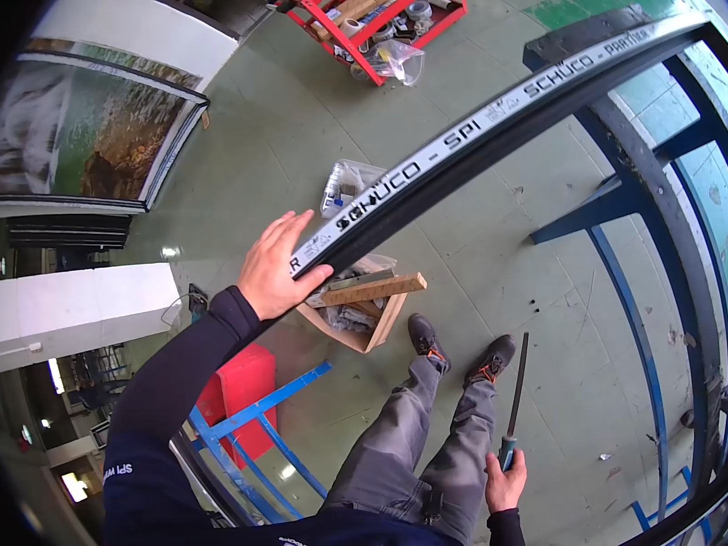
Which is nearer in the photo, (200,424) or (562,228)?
(562,228)

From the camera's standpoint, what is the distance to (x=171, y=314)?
200.1cm

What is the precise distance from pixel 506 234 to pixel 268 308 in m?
0.983

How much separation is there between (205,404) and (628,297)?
94.23 inches

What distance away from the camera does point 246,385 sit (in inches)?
51.58

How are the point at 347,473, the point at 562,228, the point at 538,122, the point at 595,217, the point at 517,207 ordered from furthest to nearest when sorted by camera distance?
1. the point at 517,207
2. the point at 562,228
3. the point at 347,473
4. the point at 595,217
5. the point at 538,122

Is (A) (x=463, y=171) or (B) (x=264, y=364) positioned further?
(B) (x=264, y=364)

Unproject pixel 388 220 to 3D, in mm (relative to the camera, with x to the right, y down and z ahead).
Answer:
(31, -67, 355)

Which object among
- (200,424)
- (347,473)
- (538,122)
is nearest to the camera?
(538,122)

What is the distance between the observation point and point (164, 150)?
2.109 meters

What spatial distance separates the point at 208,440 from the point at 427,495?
72.5 cm

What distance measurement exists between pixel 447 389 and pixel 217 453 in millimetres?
1007

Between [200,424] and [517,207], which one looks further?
[517,207]

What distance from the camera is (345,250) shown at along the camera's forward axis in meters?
0.379

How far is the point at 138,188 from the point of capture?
2.370 meters

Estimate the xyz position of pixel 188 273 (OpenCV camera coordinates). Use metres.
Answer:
(-1.444, 0.005, 1.976)

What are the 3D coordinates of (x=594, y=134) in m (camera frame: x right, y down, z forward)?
(0.322, -0.203, 0.262)

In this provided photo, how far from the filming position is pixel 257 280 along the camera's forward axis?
1.084ft

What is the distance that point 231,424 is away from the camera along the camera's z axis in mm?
845

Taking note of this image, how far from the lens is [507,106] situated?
0.223m

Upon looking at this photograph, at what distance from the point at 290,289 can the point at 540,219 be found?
1.009 metres

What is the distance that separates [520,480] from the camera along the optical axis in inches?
12.86

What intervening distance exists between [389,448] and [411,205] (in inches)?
21.81
